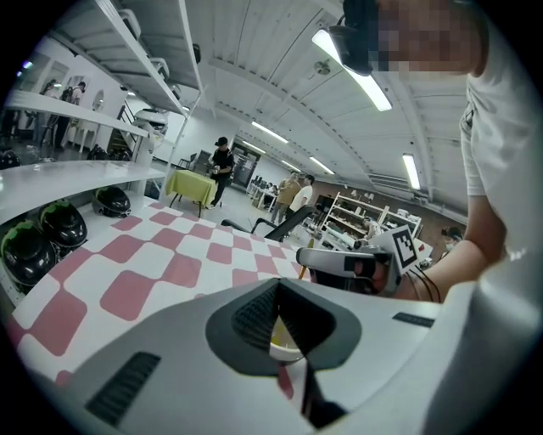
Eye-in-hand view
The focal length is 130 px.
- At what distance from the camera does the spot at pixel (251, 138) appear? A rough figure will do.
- About 177in.
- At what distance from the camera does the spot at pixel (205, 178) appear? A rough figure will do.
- About 82in.
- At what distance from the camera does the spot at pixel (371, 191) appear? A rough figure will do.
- About 154in.
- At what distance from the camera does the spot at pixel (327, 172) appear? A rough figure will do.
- About 191in.
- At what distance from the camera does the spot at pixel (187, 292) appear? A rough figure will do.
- About 7in.
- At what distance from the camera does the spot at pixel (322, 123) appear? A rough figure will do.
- About 95in.
